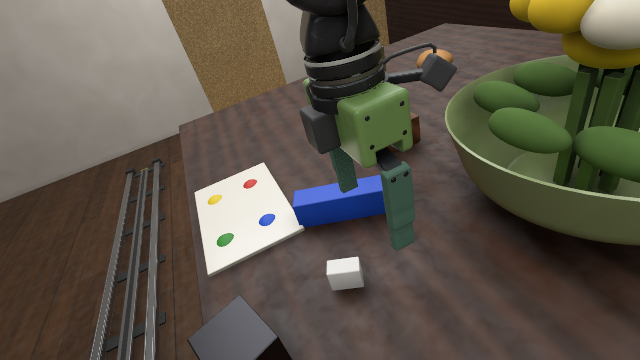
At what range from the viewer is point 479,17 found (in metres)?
2.486

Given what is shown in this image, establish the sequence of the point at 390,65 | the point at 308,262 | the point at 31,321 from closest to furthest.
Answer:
the point at 308,262
the point at 390,65
the point at 31,321

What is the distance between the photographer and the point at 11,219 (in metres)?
2.599

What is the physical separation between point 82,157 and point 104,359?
2.409 meters

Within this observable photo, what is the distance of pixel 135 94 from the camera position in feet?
9.744

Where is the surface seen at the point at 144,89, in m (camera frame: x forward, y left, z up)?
(2.981, 1.652, 0.852)

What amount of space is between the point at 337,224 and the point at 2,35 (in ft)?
10.970

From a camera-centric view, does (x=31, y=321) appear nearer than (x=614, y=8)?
No

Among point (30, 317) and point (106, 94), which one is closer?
point (30, 317)

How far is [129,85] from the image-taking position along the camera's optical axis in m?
2.919

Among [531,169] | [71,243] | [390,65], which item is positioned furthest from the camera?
[71,243]

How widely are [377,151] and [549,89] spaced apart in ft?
1.263

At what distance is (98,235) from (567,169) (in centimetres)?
247.7

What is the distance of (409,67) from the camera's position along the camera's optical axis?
3.423 ft

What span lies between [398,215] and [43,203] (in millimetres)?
3431

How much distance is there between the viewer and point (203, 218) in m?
0.624

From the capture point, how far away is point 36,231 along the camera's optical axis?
7.666 feet

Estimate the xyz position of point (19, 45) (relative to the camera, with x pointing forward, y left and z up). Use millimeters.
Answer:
(2503, 2375, 1063)

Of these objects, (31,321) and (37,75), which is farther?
(37,75)

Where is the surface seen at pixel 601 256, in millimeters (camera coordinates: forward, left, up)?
(379, -337, -92)

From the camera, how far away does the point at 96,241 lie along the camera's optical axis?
2.041 meters

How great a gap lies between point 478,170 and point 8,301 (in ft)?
8.123

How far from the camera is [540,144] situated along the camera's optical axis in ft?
1.235
